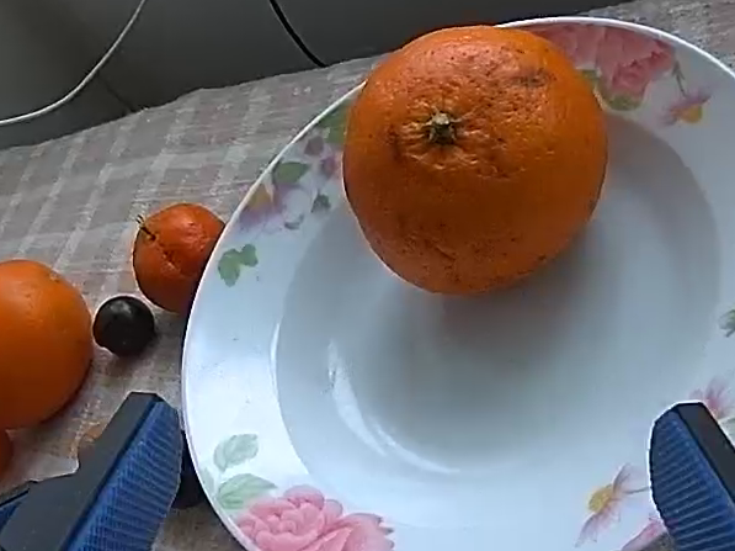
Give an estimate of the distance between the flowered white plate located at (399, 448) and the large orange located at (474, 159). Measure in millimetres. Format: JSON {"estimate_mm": 82}
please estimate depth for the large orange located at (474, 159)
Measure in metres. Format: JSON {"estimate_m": 0.181}
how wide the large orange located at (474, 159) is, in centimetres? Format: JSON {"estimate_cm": 6.9}
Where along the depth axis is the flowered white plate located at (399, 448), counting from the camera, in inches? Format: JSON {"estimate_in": 7.9}
